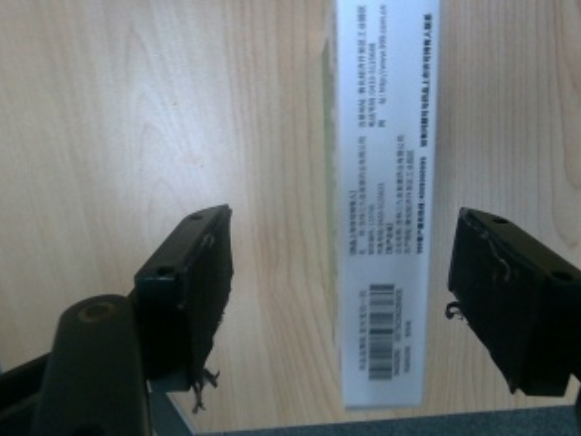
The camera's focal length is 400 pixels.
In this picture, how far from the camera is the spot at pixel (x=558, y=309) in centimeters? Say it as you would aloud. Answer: Seven centimetres
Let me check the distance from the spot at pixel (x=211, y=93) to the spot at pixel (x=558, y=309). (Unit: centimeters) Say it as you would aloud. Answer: Eighteen centimetres
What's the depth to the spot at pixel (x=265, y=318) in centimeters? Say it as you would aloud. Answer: Twenty-four centimetres
